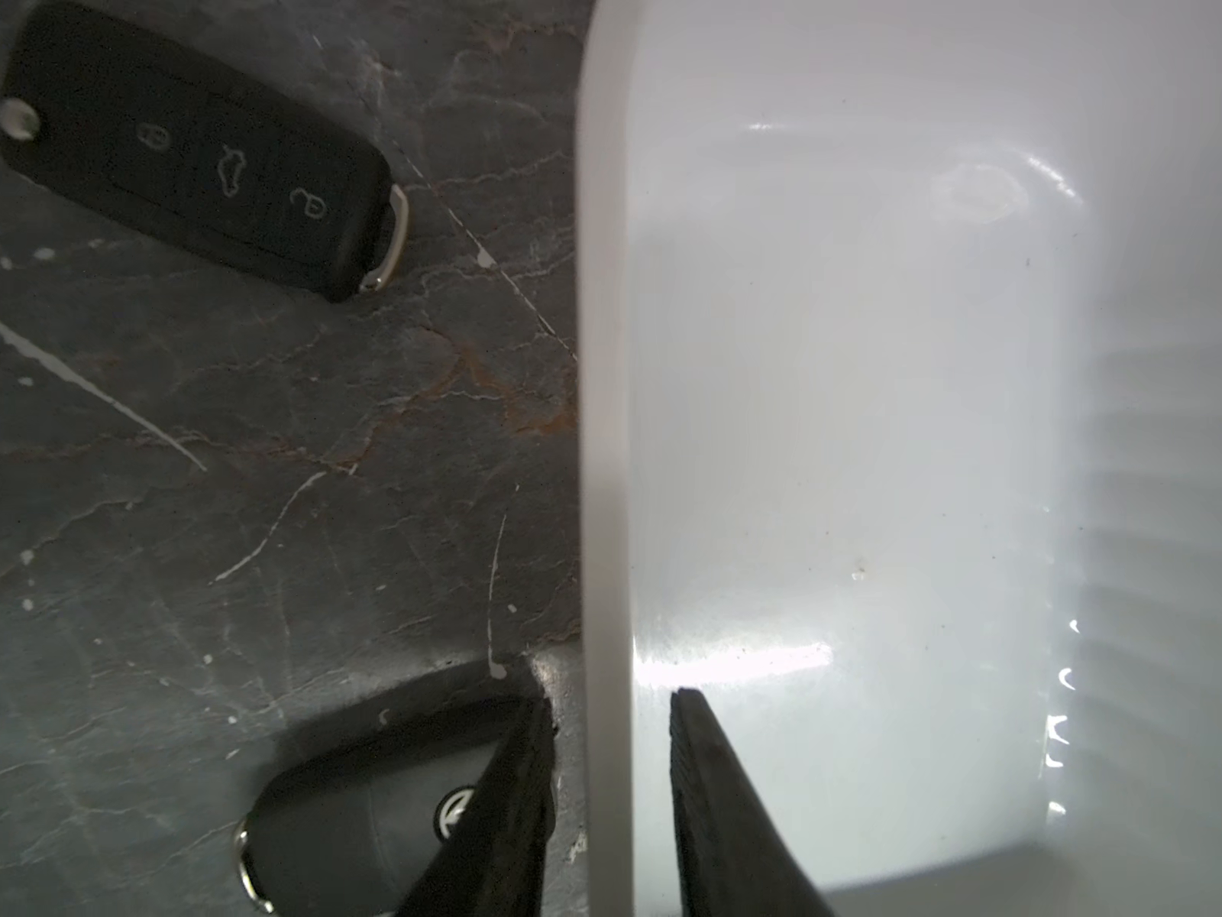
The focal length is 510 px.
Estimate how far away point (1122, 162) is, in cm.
12.4
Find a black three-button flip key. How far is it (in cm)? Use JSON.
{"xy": [132, 122], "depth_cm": 9.4}
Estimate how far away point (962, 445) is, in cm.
13.8
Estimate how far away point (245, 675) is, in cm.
11.8
